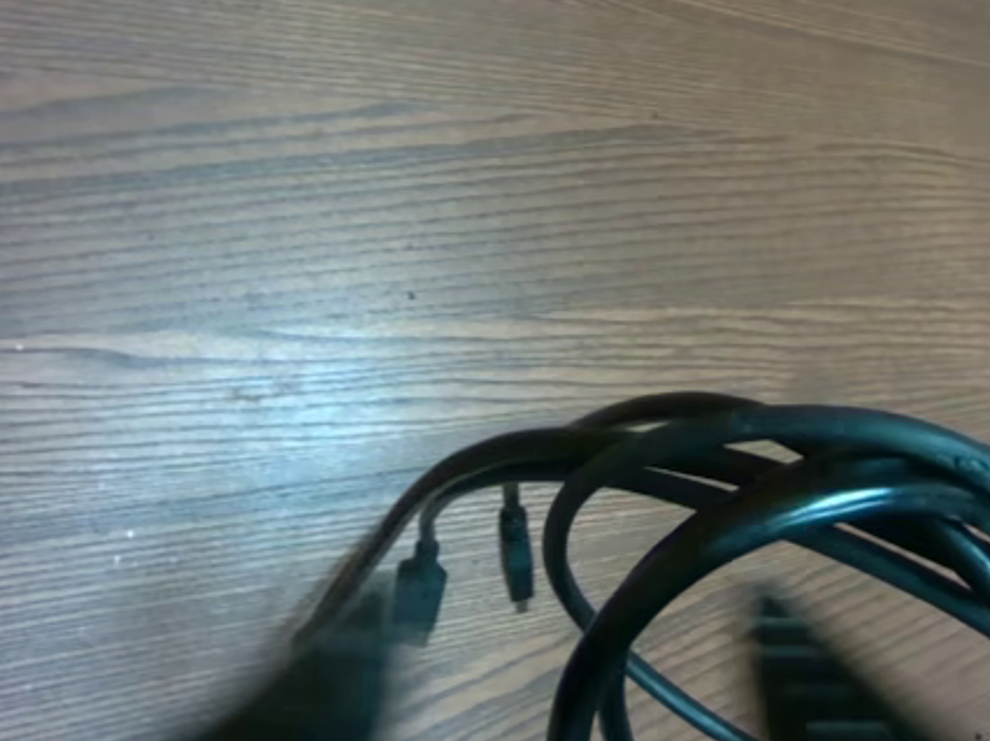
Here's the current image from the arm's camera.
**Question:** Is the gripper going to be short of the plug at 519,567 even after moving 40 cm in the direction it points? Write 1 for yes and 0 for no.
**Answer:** 0

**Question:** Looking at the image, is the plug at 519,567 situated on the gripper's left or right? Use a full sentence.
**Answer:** With the gripper as reference, the plug at 519,567 sits to the left.

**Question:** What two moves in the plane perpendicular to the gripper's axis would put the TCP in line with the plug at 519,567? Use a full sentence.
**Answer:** To center the plug at 519,567 on the tool axis, the gripper moves 3.2 cm left and 18.8 cm down.

